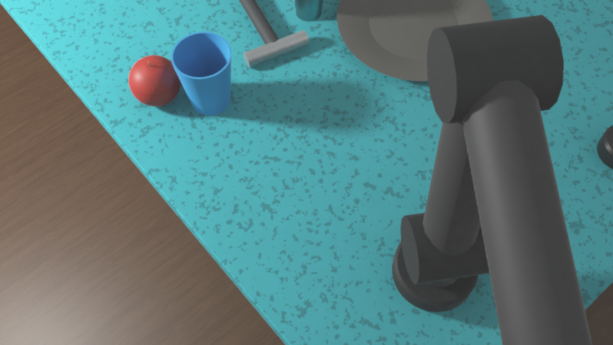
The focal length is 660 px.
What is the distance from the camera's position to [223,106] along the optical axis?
1.04 metres

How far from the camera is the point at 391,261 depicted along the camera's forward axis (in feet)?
3.05

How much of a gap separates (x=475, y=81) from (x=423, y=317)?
1.416 feet

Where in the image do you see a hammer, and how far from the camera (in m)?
[269,37], 1.100 m

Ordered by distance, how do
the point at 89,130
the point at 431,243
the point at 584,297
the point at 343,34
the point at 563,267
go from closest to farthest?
the point at 563,267, the point at 431,243, the point at 584,297, the point at 343,34, the point at 89,130

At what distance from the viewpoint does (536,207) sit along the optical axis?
52.6cm

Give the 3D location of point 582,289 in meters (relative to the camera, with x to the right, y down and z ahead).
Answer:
(0.383, 0.162, 0.910)

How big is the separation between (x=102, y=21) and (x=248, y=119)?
0.34 meters

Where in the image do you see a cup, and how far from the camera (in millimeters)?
[202, 63], 1040 millimeters

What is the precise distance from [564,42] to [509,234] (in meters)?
0.72

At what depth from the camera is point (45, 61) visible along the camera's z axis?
78.11 inches

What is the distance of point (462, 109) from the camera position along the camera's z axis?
22.51 inches

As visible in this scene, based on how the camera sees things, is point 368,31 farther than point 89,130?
No

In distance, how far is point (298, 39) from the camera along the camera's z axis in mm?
1099

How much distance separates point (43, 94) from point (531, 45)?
5.486 ft

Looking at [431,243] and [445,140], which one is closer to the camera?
[445,140]

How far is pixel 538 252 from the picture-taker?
515 millimetres

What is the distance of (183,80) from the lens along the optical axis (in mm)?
970

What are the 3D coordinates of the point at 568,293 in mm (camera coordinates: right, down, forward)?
(203, 93, 508)
